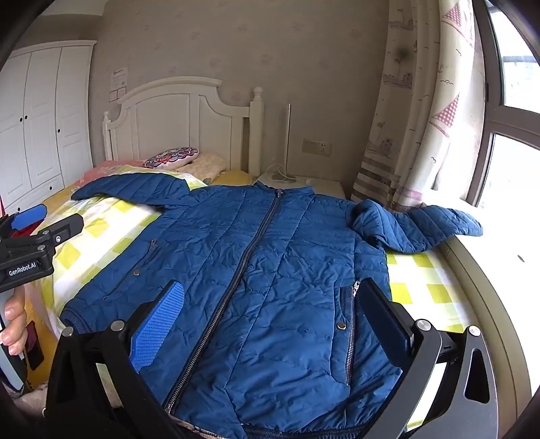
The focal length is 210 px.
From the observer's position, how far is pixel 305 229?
463mm

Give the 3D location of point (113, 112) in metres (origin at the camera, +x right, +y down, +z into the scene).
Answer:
(-1.359, -0.960, 1.236)

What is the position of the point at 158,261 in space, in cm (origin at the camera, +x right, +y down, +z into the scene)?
(-20.2, 6.7, 33.3)

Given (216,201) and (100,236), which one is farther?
(216,201)

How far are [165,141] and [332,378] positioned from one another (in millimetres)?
1590

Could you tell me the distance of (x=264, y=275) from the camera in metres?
0.329

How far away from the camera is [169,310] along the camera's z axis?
90mm

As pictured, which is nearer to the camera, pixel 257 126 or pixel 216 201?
pixel 216 201

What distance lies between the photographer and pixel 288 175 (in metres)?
1.282

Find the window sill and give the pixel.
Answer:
(489,270)

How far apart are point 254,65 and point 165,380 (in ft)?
4.711

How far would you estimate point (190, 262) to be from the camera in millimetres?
341

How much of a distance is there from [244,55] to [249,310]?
1.386 metres

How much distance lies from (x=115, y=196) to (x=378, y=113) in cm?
111.5

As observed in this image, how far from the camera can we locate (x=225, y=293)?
28.9 centimetres

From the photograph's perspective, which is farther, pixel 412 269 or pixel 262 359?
pixel 412 269

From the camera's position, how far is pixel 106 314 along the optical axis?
21.4 centimetres

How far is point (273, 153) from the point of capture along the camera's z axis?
1.265m
